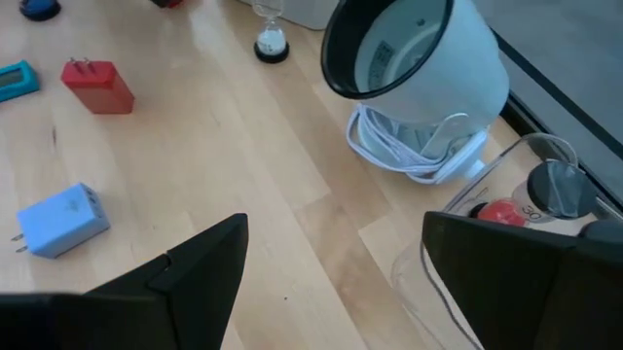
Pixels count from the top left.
right of the claw: the dark round cap at (561, 189)?
=> yes
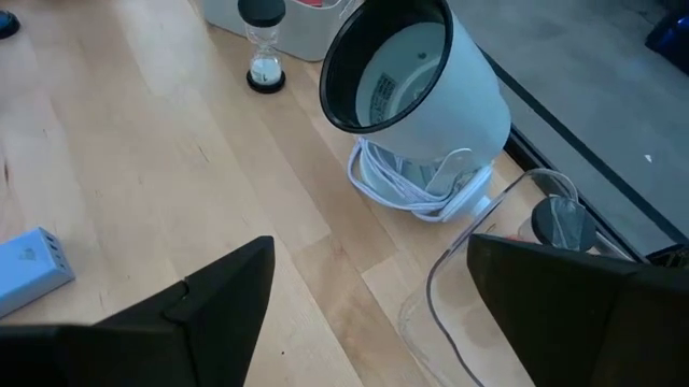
right of the claw: the dark round cap at (563, 225)?
=> yes
